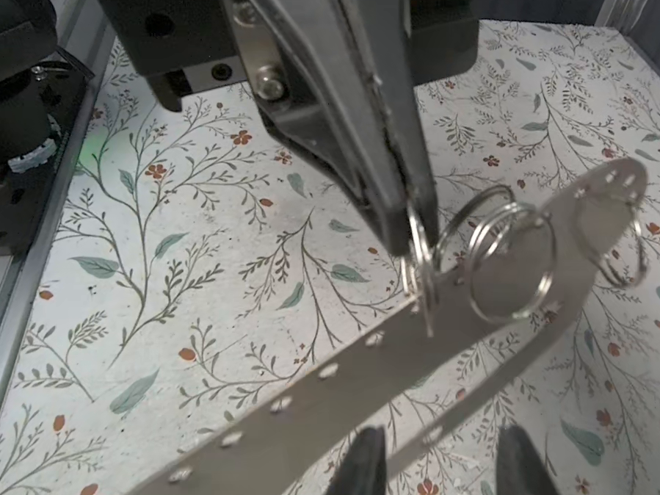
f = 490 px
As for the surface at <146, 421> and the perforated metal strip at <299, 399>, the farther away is the surface at <146, 421>.
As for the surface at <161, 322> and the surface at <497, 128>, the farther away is the surface at <497, 128>.
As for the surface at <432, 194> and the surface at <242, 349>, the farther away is the surface at <242, 349>.
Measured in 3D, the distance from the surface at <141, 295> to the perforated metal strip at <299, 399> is 32cm.
